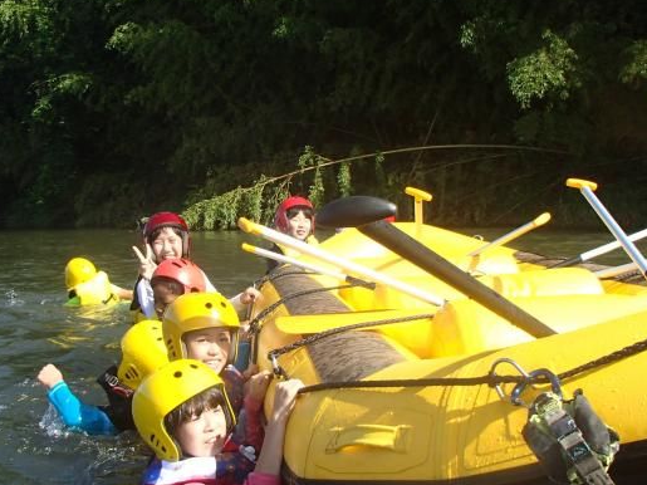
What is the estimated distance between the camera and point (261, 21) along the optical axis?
16.6 meters

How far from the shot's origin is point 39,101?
68.7 feet

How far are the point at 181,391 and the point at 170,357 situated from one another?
2.15 ft

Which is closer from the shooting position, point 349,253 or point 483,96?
point 349,253

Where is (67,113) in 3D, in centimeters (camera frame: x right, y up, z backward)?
(-573, 288, -2142)

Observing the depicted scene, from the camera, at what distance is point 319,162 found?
15.5 metres

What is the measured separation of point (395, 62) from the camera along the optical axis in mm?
14514

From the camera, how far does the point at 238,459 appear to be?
3.01 meters

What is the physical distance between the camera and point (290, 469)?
2684 millimetres

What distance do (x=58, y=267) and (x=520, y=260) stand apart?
7.06 meters

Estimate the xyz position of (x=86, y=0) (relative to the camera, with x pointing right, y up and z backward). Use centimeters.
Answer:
(-509, 519, -2050)

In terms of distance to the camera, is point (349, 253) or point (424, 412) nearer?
point (424, 412)

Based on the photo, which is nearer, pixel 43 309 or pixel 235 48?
pixel 43 309

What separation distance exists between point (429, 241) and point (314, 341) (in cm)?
190

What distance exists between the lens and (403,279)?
4215 mm

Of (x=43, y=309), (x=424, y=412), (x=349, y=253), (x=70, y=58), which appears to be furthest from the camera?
(x=70, y=58)

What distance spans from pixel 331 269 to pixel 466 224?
33.3ft

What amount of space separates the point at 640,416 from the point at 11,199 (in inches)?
943

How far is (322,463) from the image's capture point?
2524 mm

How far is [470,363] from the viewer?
2335 millimetres

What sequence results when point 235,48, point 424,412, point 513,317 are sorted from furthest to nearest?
1. point 235,48
2. point 513,317
3. point 424,412

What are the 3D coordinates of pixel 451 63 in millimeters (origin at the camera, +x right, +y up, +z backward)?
(1891, 2647, -14416)

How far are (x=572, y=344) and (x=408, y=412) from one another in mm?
415
